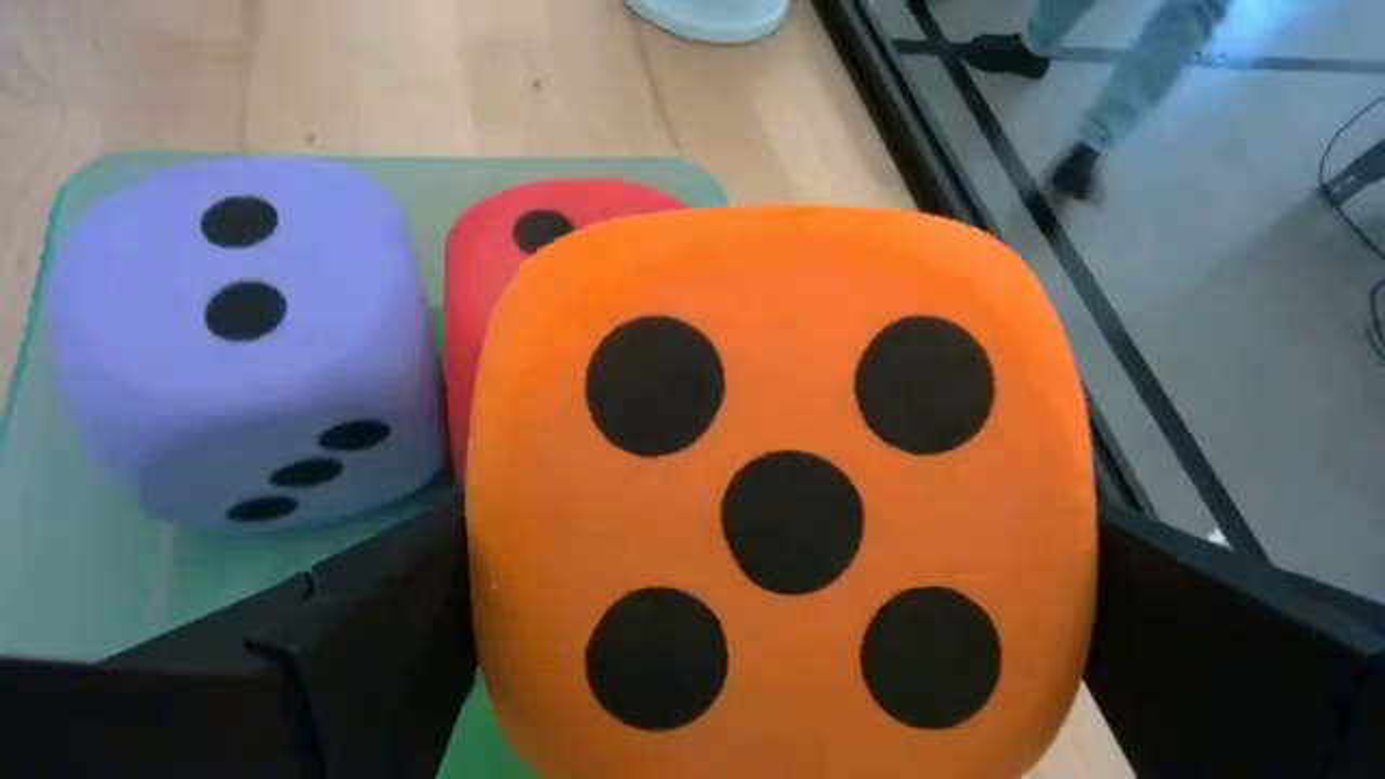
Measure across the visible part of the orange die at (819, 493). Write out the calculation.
Actual size ≈ 7.6 cm
Endpoints: (468, 493), (1091, 493)
Apparent size = 1091 − 468 = 623 px
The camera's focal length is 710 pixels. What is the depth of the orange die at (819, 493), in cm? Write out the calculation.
Distance = focal length × actual size / apparent size = 710 × 7.6 / 623 = 8.7 cm
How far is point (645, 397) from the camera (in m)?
0.084
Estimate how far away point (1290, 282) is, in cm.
165.3
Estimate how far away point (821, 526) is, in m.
0.083
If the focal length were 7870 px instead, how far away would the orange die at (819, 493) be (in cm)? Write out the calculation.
Distance = focal length × actual size / apparent size = 7870 × 7.6 / 623 = 96.0 cm
